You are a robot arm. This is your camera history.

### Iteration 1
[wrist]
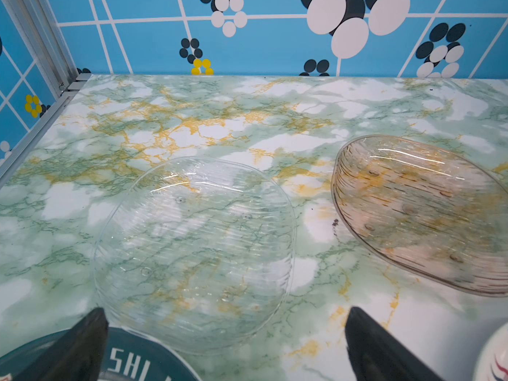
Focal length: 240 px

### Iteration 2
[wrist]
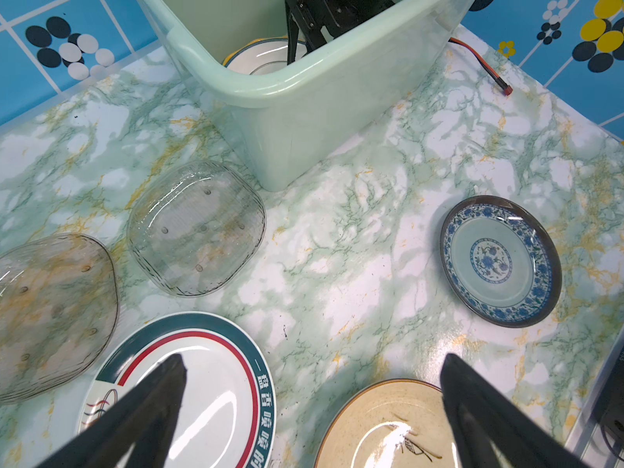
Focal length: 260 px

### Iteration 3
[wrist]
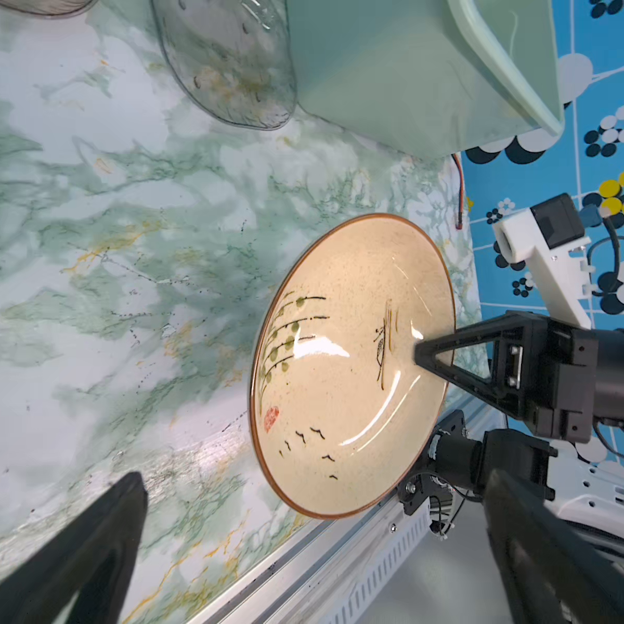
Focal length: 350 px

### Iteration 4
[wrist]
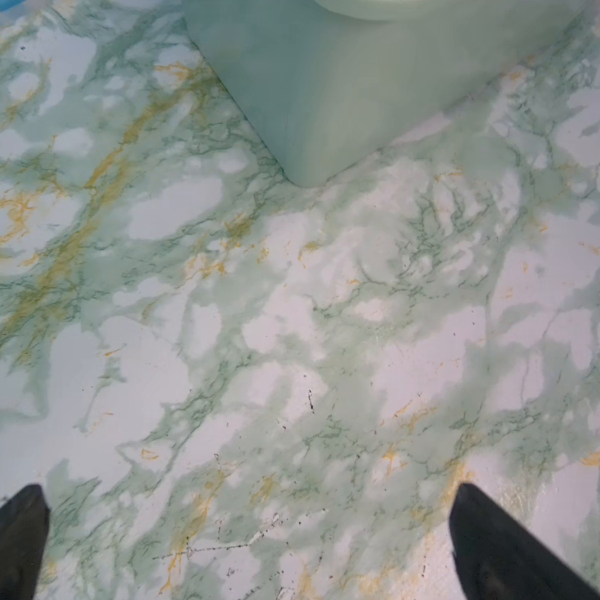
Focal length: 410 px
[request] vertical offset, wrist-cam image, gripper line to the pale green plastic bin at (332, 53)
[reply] The pale green plastic bin at (332, 53) is 8.6 centimeters up.
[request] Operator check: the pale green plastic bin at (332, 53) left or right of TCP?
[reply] Right, as far as I can tell.
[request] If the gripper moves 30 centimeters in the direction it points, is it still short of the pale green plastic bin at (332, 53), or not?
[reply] No.
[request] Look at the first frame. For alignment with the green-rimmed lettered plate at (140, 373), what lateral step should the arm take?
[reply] Around 4.9 centimeters left.
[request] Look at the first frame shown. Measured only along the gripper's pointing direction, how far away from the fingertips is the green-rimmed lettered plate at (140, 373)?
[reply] The green-rimmed lettered plate at (140, 373) is 2.0 centimeters ahead.
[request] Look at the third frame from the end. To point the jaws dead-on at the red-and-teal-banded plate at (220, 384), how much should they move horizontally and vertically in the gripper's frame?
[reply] 9.0 centimeters left and 17.7 centimeters down should do it.
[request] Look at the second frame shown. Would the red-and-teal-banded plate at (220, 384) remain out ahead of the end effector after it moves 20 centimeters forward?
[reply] No.
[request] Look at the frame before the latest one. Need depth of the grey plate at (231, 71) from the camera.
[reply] 33.5 centimeters, roughly.
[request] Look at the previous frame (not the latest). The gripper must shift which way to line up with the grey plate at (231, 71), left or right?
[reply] From what I can see, left.
